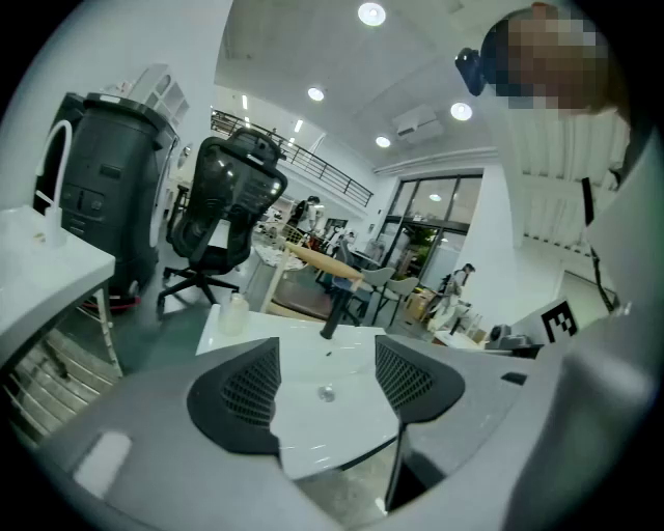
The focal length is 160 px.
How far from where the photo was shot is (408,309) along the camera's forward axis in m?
3.419

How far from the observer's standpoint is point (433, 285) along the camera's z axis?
398.2 cm

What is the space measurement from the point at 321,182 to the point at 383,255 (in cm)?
358.6

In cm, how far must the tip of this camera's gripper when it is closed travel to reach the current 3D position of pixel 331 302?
85.9

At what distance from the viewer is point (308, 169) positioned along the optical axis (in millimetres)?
5205

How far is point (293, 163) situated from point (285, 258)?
18.522 feet

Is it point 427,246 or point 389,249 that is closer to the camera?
point 427,246

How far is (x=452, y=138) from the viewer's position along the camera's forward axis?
3.377 meters

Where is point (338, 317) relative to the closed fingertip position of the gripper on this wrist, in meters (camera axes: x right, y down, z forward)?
(0.015, 0.118, 0.363)

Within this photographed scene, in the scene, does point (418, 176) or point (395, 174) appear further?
point (395, 174)

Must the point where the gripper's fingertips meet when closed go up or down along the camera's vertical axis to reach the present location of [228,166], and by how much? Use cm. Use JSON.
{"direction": "up", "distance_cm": 53.5}

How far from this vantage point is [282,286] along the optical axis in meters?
0.837

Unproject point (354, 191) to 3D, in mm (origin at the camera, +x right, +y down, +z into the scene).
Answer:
(960, -3003, 6164)

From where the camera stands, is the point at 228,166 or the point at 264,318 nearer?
the point at 264,318

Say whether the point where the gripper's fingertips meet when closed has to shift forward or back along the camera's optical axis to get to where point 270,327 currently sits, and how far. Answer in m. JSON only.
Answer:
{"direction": "forward", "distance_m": 0.294}

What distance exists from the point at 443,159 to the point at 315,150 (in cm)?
447.5

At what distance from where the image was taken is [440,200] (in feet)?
14.482

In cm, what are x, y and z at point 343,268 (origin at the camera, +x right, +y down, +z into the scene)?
(5.1, 2.0, 62.3)

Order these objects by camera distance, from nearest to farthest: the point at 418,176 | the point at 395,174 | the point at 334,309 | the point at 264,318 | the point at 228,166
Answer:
the point at 264,318, the point at 334,309, the point at 228,166, the point at 418,176, the point at 395,174

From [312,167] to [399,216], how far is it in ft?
12.356

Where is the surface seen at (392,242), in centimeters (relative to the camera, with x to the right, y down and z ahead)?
(220.6, -75.3, 538.4)

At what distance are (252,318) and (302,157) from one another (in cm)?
620.3

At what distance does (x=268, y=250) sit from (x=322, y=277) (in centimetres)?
155.6

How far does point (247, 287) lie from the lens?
4.762 ft

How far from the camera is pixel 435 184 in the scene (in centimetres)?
470.1

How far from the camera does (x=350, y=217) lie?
6694 mm

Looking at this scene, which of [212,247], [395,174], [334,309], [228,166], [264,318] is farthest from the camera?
[395,174]
